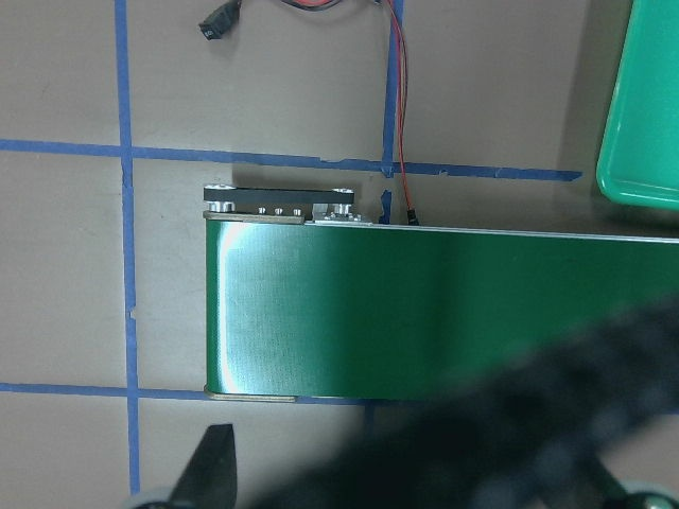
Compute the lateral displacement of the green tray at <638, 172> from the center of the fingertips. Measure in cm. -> right by 27.0 centimetres
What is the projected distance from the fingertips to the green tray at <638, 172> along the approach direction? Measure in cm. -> 31.8 centimetres
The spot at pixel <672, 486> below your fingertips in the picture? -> yes
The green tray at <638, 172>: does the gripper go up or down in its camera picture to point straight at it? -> up
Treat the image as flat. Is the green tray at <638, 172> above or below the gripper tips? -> above
